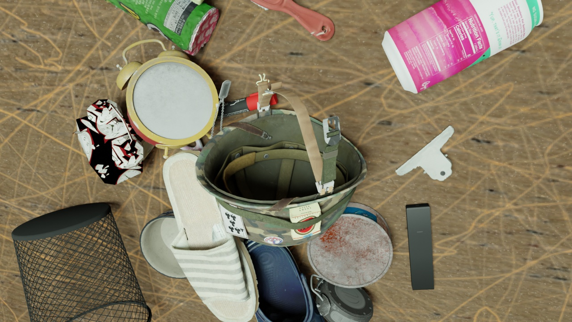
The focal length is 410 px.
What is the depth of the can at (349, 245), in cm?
64.7
